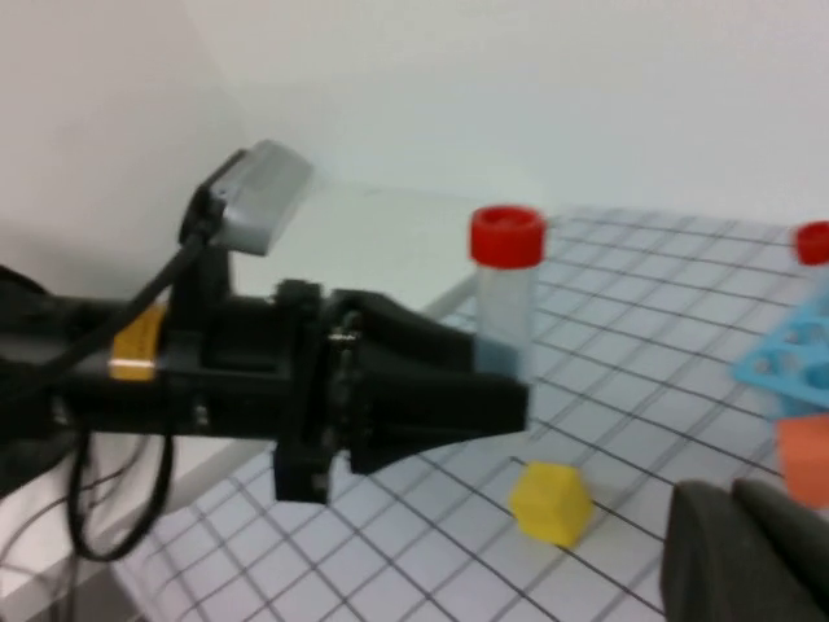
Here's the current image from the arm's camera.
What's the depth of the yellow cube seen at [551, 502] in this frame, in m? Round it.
Approximately 0.46 meters.
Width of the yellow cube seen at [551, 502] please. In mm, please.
Around 51 millimeters across.
